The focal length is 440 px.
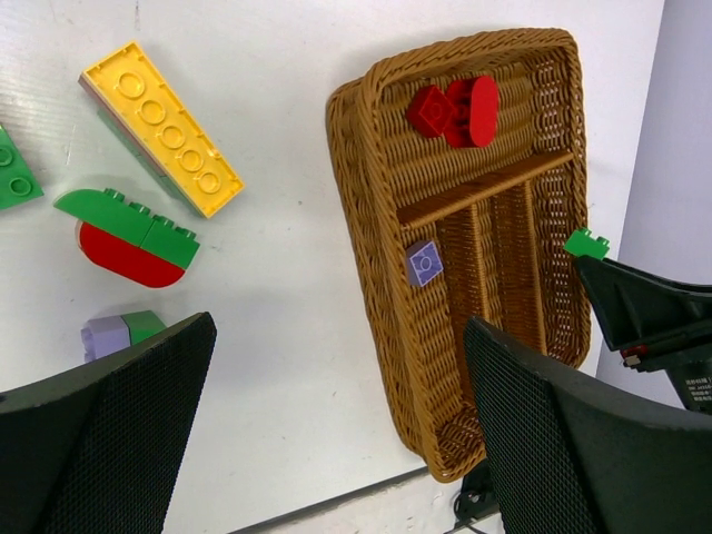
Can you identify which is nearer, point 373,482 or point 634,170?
point 373,482

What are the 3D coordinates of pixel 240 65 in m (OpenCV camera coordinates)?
(-0.080, -0.145, 0.306)

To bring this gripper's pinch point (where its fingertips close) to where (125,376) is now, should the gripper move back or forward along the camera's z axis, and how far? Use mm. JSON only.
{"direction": "back", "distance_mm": 56}

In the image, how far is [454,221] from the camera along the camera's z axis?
0.414m

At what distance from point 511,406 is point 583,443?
0.033m

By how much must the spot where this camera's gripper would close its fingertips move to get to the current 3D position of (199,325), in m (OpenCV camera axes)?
(-0.043, 0.000, -0.011)

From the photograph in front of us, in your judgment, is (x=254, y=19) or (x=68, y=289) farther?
(x=254, y=19)

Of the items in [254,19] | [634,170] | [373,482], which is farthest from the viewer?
[634,170]

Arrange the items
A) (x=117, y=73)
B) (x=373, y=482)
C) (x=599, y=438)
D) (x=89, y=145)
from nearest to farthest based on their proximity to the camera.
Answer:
(x=599, y=438)
(x=117, y=73)
(x=89, y=145)
(x=373, y=482)

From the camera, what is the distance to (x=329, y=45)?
34.3 cm

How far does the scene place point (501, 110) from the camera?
46.1 centimetres

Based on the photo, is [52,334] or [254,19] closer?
[52,334]

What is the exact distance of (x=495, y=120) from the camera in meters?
0.411

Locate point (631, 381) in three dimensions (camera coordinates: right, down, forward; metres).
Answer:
(0.471, 0.189, 0.732)

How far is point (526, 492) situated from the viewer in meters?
0.096

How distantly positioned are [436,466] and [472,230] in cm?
22.5

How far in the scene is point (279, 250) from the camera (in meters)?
0.348

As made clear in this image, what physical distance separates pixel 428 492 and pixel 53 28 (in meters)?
0.538

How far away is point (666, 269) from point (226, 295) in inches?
27.41

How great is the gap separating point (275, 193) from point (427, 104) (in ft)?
0.509

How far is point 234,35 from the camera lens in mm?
300

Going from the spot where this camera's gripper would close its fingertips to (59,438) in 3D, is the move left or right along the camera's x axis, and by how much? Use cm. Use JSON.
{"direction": "left", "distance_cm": 4.4}

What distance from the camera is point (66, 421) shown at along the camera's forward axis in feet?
0.241

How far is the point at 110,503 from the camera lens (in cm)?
8.8

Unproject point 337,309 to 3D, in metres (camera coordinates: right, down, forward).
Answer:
(-0.015, 0.036, 0.391)

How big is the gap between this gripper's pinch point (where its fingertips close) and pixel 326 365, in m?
0.255

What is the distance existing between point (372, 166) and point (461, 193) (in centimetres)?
12.4
